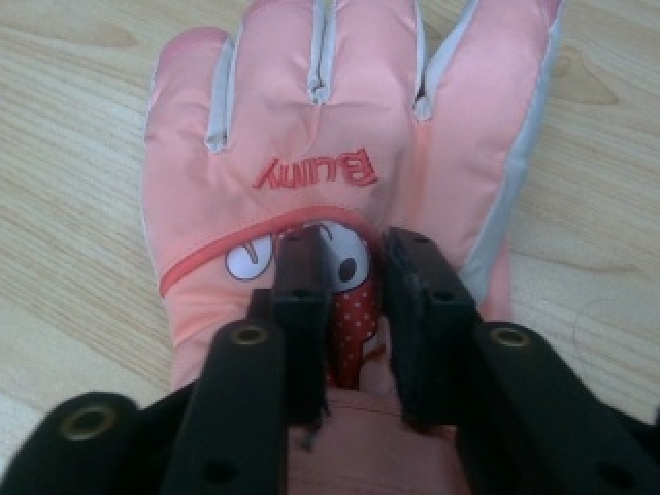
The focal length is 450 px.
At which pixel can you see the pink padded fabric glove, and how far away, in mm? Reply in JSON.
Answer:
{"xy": [337, 135], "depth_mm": 98}

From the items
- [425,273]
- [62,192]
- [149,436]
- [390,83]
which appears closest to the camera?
[149,436]

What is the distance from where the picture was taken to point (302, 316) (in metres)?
0.075

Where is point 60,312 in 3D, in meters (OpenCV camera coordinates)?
(-0.075, 0.018, 0.121)

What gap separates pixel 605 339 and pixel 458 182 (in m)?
0.073

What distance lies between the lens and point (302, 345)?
7.6 centimetres

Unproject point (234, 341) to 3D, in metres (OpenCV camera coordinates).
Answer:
(-0.015, 0.015, 0.069)

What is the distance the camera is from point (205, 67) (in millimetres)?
110

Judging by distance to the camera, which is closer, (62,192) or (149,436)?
(149,436)

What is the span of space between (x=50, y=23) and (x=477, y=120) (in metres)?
0.155

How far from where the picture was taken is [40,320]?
0.120m

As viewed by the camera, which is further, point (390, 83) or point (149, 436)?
point (390, 83)

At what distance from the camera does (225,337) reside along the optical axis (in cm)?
7.0

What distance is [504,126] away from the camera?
0.101 meters

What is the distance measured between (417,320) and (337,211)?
31mm

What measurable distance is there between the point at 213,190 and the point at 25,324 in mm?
71

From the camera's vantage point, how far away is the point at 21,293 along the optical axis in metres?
0.122

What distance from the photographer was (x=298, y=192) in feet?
0.315
